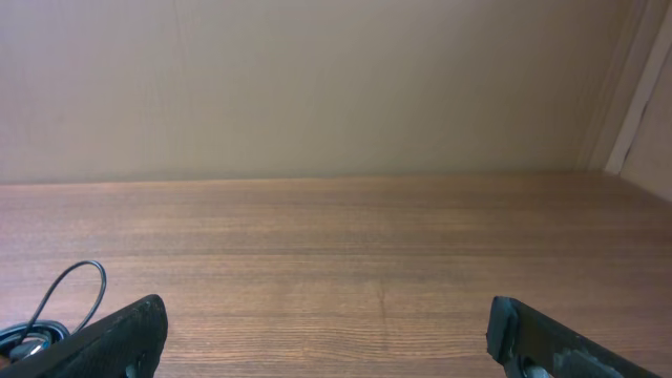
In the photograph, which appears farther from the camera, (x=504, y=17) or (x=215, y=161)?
(x=215, y=161)

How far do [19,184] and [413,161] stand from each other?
0.743 meters

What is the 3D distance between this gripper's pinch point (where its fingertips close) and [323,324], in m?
0.249

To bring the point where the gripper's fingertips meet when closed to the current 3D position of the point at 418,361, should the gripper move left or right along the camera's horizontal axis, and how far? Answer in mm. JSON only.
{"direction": "right", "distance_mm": 73}

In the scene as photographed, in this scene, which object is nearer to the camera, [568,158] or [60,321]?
[60,321]

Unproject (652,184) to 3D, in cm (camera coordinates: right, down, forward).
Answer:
(54.7, -0.7, 57.6)

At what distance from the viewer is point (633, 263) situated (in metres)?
0.399

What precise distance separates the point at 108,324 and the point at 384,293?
0.318 m

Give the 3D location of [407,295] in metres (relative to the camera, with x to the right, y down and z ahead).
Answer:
(0.079, 0.113, 0.358)

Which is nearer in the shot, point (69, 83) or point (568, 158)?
point (69, 83)

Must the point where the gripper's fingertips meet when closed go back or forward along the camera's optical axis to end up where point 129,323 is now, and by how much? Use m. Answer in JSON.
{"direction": "back", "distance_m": 0.018}

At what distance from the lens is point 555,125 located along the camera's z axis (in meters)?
0.624

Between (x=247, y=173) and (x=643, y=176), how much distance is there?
0.713 metres

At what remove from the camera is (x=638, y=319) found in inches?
12.78

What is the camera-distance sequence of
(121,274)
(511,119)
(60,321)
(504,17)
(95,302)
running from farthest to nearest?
(511,119) → (504,17) → (121,274) → (95,302) → (60,321)

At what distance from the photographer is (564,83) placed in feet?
1.945

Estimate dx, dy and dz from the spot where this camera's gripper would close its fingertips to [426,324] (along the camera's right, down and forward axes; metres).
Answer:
(0.090, 0.095, 0.228)

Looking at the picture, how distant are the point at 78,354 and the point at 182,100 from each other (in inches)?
23.39

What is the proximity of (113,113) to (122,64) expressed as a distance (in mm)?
89

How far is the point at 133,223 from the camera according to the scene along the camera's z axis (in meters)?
0.498

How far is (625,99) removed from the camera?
0.608m

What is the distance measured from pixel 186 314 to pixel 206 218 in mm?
190

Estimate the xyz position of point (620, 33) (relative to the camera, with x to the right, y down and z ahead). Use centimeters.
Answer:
(47.7, -25.8, 56.0)

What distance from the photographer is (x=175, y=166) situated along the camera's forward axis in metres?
0.638

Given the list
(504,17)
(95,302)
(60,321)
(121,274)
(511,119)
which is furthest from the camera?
(511,119)

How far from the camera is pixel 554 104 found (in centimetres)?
60.8

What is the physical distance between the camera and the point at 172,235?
0.465m
